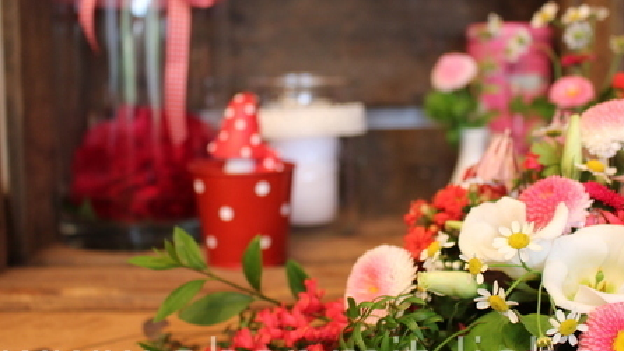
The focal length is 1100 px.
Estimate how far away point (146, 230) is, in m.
0.856
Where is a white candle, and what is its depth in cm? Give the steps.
Position in the image: (312, 178)
Edge pixels: (309, 137), (316, 224)
Size in the image = √((316 - 309)² + (224 - 137)²) = 87 px
Physical size ≈ 7.1 cm
Depth = focal length · physical size / size in the image = 1100 · 7.1 / 87 = 89.8 cm
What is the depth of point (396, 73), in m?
0.989
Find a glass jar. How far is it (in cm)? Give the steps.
Position in the image: (314, 140)
Edge pixels: (298, 73), (330, 223)
Size in the image = √((330 - 298)² + (223 - 73)²) = 153 px
Physical size ≈ 12.6 cm
Depth = focal length · physical size / size in the image = 1100 · 12.6 / 153 = 90.6 cm
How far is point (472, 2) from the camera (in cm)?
98.0
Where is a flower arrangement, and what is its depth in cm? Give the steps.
Position in the image: (456, 94)
Edge pixels: (454, 52), (458, 140)
Size in the image = √((458 - 454)² + (140 - 52)²) = 88 px
Physical size ≈ 7.3 cm
Depth = focal length · physical size / size in the image = 1100 · 7.3 / 88 = 91.2 cm
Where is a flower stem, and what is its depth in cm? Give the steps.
Position in the image: (238, 287)
Edge pixels: (195, 270), (280, 305)
Size in the image = √((280 - 195)² + (305 - 270)²) = 92 px
Physical size ≈ 5.7 cm
Depth = focal length · physical size / size in the image = 1100 · 5.7 / 92 = 68.2 cm
